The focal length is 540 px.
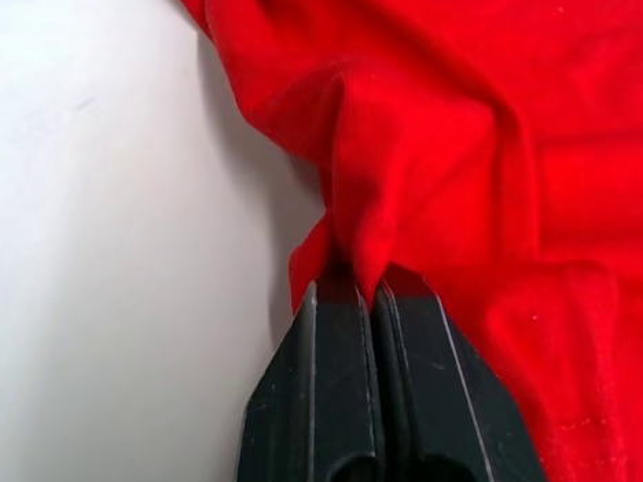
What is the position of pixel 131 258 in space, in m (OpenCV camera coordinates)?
(-0.045, 0.004, 0.127)

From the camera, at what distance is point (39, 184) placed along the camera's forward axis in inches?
5.53

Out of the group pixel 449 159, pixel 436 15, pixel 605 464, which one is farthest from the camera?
pixel 436 15

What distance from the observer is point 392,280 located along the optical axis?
0.259ft

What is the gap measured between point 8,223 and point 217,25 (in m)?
0.079

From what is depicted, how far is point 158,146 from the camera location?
15.0 centimetres

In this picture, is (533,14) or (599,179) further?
(533,14)

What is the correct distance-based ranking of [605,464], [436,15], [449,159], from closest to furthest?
[605,464], [449,159], [436,15]

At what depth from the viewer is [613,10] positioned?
7.32 inches

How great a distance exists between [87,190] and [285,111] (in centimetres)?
5.8

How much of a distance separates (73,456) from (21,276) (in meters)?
0.045

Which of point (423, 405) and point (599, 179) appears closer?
point (423, 405)

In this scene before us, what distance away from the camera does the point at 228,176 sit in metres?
0.142

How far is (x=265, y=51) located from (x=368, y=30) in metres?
0.032

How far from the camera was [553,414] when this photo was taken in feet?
0.285

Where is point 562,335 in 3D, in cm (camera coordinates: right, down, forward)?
(4.3, 1.7, 9.6)

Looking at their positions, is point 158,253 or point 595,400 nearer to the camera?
point 595,400

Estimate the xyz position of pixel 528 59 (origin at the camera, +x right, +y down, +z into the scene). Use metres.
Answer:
(0.064, -0.056, 0.164)

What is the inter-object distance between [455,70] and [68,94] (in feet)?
0.376

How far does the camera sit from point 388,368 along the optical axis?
6.6 cm

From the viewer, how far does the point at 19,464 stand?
10.1 cm

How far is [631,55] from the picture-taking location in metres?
0.169
